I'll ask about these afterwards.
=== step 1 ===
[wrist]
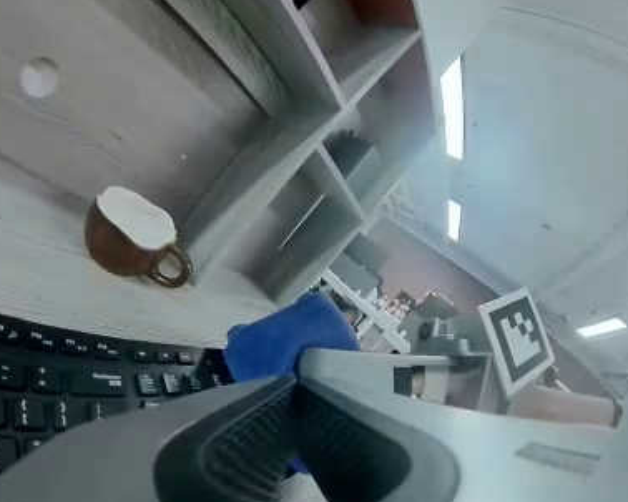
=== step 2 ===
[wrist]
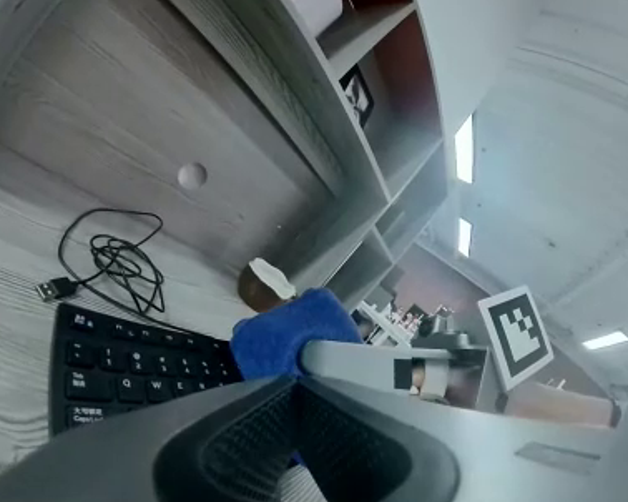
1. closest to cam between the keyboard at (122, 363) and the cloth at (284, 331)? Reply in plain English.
Pretty sure it's the keyboard.
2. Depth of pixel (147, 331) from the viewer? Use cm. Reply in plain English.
That's 15.2 cm.
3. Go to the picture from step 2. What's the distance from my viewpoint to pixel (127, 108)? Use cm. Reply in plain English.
26.4 cm.
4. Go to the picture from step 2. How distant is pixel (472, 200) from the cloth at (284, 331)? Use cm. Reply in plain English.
Just about 410.0 cm.
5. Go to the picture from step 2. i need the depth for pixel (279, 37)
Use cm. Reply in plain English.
Roughly 26.4 cm from the viewpoint.
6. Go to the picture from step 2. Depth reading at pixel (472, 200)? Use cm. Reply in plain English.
Pixel (472, 200) sits about 341.1 cm away.
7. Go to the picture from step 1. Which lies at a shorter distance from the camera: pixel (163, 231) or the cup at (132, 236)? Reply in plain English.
The cup at (132, 236) is nearer the lens.
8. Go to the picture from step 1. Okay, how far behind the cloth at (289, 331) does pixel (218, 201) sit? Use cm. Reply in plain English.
20.3 cm.
